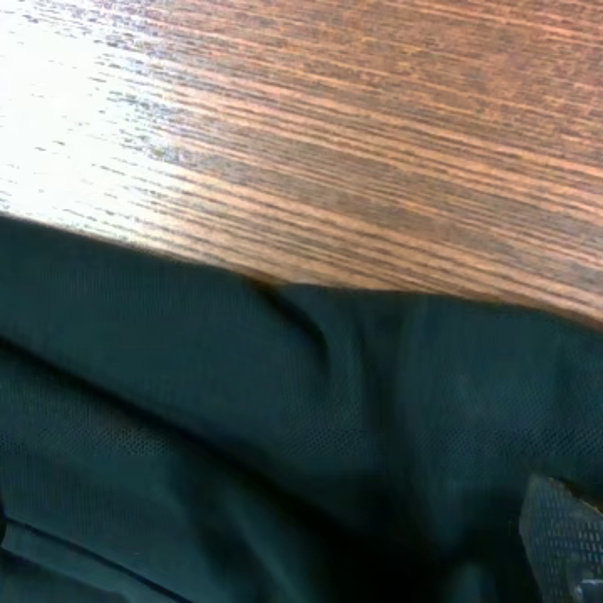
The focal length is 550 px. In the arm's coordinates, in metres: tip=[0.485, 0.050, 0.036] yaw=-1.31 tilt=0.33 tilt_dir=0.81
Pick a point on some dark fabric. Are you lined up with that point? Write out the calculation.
Dark fabric: at (255, 443)
Where the gripper would land: (304, 416)
Offset right in the image ≈ -0.013 m
Offset up in the image ≈ -0.009 m
Image right, in the arm's axes = (cos(yaw), sin(yaw)) = (cos(-1.31), sin(-1.31)) = (0.258, -0.966)
Image up, in the arm's axes = (-sin(yaw), cos(yaw)) = (0.966, 0.258)
Move = offset right * image right + offset up * image up = -0.013 * (0.258, -0.966) + (-0.009) * (0.966, 0.258) = (-0.012, 0.010) m
Target = tip + move = (0.485, 0.050) + (-0.012, 0.010) = (0.473, 0.060) m
Length of the move = sqrt((-0.012)^2 + 0.010^2) = 0.016 m
Lined up (within 0.02 m)? 0.016 < 0.02, so yes
